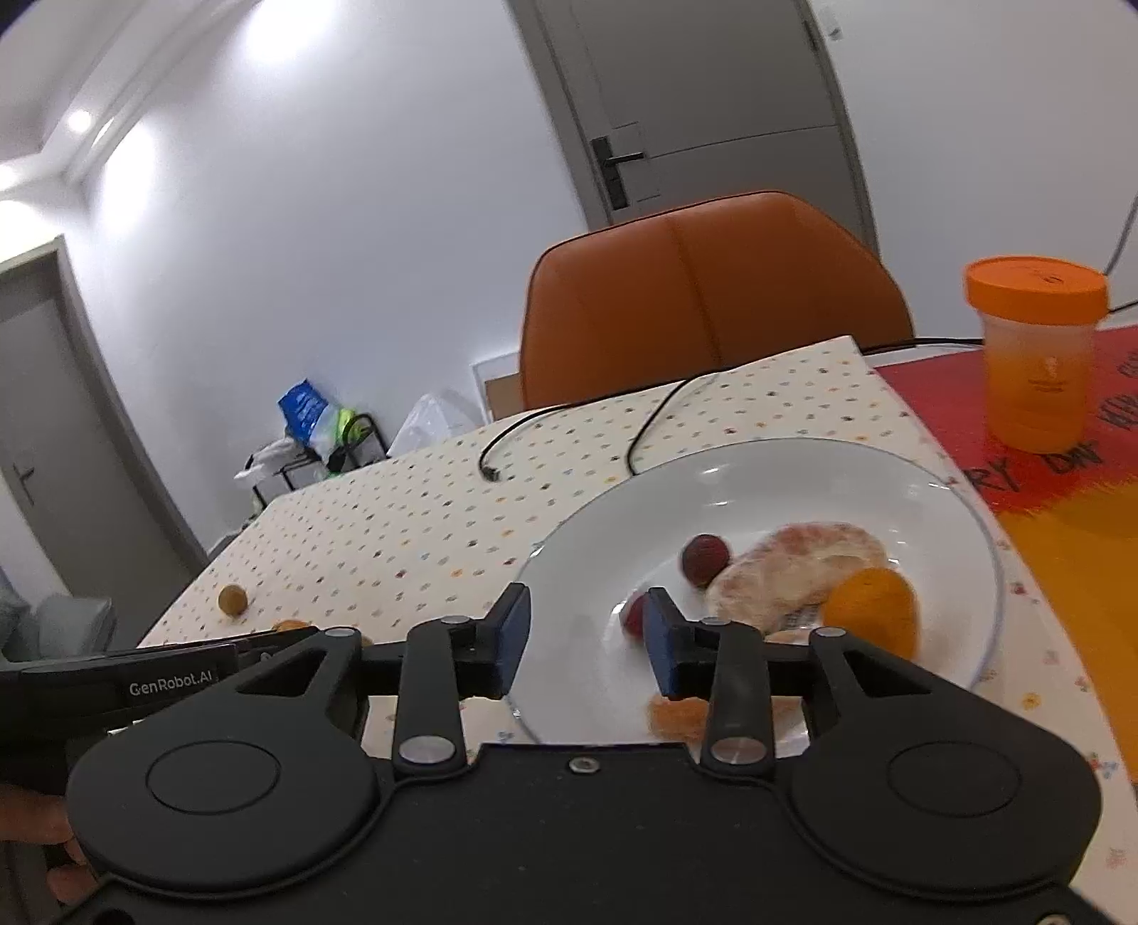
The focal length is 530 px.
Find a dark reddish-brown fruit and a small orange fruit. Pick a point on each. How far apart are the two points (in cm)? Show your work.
Dark reddish-brown fruit: pixel (705, 557), depth ≈ 23.6 cm
Small orange fruit: pixel (875, 602), depth ≈ 15.9 cm
Offset in the image plane ≈ 4.5 cm
Depth offset = 23.6 - 15.9 = 7.7 cm
Total distance = sqrt(offset in the image plane^2 + depth offset^2) = sqrt(4.5^2 + 7.7^2) = 8.9 cm
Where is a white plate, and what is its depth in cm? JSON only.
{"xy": [582, 685], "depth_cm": 20.8}
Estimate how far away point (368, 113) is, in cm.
138.5
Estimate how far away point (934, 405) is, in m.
0.329
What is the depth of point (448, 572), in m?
0.338
